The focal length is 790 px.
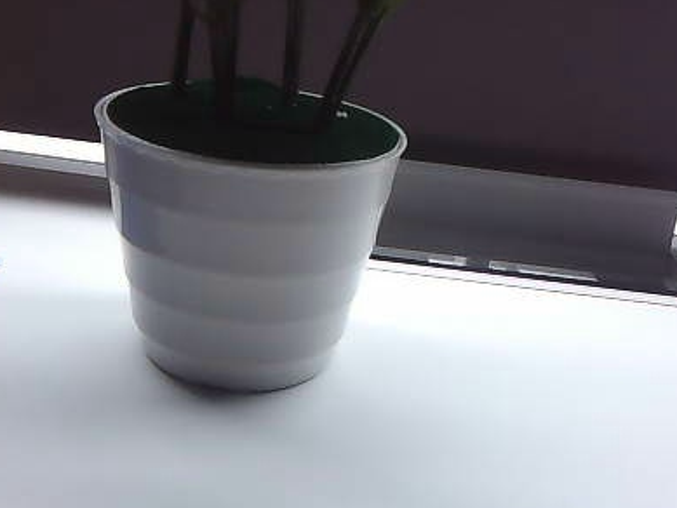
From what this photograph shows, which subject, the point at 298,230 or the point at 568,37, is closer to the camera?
the point at 298,230

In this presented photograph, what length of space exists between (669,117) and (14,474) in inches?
23.04

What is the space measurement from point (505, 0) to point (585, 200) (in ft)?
0.575

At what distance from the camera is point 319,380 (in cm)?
43.1

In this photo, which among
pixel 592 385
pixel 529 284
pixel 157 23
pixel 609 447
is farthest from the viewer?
pixel 157 23

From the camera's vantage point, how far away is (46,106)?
0.701m

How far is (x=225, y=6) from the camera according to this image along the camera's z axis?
0.364 meters

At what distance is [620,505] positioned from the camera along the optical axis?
36.3 centimetres

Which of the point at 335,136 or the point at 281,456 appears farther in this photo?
the point at 335,136

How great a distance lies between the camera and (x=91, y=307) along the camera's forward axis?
0.479 meters

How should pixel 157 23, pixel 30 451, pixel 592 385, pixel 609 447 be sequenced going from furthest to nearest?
pixel 157 23 > pixel 592 385 > pixel 609 447 > pixel 30 451

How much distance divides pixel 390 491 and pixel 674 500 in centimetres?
13.7

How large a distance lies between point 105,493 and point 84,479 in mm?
13

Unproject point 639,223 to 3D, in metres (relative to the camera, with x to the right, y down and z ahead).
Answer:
(0.254, -0.025, 0.675)

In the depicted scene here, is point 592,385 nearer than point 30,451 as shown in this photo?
No

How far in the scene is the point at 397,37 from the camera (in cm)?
66.4

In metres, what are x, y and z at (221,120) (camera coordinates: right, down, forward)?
(-0.064, -0.072, 0.436)

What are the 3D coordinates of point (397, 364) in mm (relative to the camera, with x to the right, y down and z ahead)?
(35, 65, 458)

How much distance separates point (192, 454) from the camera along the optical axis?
35.9 cm

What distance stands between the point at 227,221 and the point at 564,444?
0.206 m

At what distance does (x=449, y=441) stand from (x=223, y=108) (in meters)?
0.214

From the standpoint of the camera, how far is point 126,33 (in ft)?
2.208

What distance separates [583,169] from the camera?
706 millimetres
